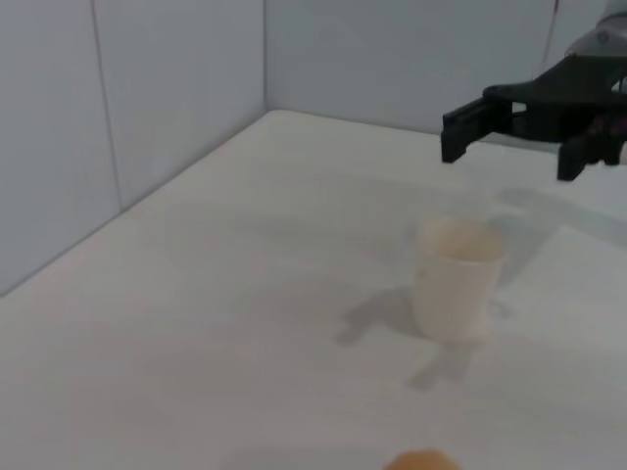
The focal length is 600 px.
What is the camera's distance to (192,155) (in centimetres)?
75.8

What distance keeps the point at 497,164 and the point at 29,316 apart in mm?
613

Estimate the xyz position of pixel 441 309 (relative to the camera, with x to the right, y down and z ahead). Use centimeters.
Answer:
(10.5, 5.7, 46.5)

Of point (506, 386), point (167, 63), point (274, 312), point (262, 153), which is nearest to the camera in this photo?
point (506, 386)

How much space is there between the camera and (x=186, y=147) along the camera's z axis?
74.0 cm

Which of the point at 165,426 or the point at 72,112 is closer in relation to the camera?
the point at 165,426

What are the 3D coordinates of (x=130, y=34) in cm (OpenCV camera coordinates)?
(-17.3, -20.0, 59.2)

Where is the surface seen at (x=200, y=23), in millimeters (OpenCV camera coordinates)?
(-127, -255, 716)

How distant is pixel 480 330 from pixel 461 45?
1.624ft

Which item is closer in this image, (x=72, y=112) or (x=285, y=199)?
(x=72, y=112)

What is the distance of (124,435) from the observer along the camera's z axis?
382 millimetres

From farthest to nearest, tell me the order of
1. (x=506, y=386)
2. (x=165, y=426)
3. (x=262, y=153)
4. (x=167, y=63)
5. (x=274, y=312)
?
1. (x=262, y=153)
2. (x=167, y=63)
3. (x=274, y=312)
4. (x=506, y=386)
5. (x=165, y=426)

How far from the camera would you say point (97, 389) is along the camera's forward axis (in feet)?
1.365

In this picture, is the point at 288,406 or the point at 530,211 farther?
the point at 530,211

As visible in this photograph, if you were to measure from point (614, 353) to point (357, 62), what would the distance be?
0.569 m

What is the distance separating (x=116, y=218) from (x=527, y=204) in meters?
0.472

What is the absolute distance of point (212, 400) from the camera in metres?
0.412

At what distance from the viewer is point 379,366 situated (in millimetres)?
453

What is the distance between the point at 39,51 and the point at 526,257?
19.09 inches

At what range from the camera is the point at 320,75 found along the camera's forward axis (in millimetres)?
918

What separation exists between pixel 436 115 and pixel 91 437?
0.688 m

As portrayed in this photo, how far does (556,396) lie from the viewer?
43.8 centimetres

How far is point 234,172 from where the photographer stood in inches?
29.35
